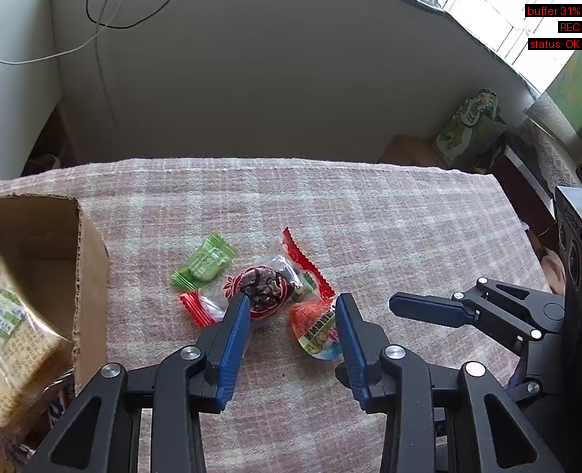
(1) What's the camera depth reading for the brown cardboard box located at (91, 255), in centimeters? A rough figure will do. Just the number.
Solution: 12
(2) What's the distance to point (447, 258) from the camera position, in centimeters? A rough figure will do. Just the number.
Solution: 26
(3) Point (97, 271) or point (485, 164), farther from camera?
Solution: point (485, 164)
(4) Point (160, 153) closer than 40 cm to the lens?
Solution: no
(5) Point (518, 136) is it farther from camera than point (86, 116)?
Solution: yes
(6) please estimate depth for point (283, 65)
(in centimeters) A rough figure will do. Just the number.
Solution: 51
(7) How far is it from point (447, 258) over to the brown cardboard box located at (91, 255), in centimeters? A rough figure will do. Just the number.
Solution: 31
